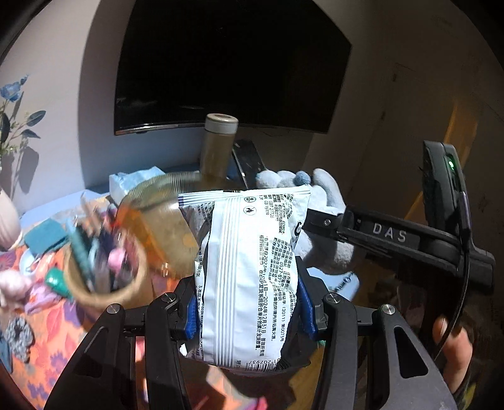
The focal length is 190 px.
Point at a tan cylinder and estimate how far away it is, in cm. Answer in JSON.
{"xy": [221, 127], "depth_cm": 37.3}
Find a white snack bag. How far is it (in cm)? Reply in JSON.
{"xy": [245, 234], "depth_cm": 9.8}
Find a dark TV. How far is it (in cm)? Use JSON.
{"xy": [268, 63], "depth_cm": 44.2}
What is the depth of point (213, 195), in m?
0.123
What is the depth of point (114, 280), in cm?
13.6
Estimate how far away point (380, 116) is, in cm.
169.3
